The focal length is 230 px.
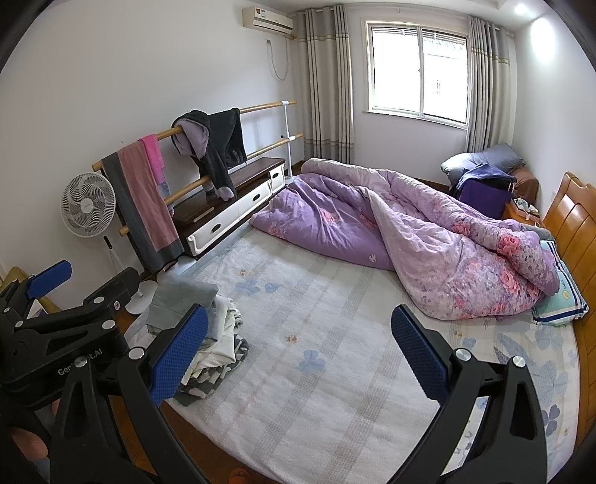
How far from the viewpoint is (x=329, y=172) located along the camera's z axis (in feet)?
4.450

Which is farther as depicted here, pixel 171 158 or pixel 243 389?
pixel 171 158

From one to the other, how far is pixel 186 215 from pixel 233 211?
40.1 cm

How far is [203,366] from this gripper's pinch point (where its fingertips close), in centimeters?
51.4

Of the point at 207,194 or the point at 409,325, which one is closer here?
the point at 409,325

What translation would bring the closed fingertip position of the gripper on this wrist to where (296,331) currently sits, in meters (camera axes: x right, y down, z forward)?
(-0.003, 0.240, 0.551)

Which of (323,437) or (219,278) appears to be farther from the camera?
(219,278)

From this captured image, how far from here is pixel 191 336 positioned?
110 millimetres

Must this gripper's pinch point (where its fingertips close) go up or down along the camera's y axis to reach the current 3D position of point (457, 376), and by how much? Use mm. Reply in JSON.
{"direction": "down", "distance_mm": 21}

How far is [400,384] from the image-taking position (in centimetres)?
49.7

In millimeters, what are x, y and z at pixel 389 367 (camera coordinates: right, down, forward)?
(260, 353, 545)

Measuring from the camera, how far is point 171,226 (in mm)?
1344

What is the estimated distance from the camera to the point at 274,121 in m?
2.412

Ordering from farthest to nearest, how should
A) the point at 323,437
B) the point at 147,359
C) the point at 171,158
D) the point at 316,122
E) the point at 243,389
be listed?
the point at 316,122, the point at 171,158, the point at 243,389, the point at 323,437, the point at 147,359

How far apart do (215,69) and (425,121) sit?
2.399 metres

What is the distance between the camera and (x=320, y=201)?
1146mm

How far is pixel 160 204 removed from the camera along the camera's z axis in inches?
48.73

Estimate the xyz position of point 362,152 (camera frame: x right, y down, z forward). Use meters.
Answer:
(0.886, -1.228, 2.856)

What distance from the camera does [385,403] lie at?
46.0cm

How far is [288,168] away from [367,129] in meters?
1.194

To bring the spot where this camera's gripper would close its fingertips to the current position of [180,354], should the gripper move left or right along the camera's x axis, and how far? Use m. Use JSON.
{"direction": "left", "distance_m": 0.060}

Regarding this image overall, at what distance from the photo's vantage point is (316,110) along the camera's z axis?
2.637m

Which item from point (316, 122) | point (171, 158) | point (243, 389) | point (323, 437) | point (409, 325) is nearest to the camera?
point (409, 325)

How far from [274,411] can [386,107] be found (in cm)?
314.2

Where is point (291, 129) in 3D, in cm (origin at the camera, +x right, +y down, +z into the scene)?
(-7.7, -148.4, 276.5)

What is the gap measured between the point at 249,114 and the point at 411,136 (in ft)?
6.423

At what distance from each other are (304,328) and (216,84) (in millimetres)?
2073
